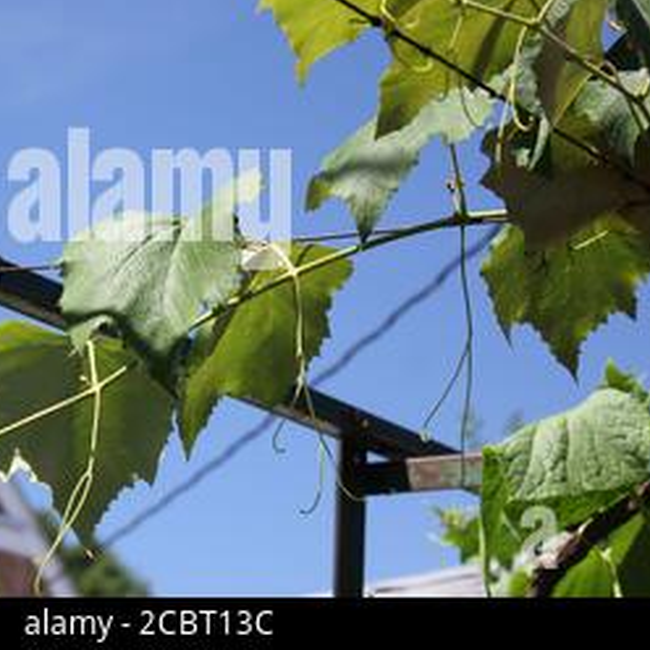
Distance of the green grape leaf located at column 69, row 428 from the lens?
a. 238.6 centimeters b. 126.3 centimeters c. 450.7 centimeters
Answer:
a. 238.6 centimeters
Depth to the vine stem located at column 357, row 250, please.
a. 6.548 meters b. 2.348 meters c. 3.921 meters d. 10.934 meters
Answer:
b. 2.348 meters
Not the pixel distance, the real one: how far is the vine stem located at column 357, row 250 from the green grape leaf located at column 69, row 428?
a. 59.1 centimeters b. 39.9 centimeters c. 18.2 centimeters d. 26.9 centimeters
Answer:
d. 26.9 centimeters
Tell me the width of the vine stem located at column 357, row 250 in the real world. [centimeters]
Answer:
0.4 centimeters
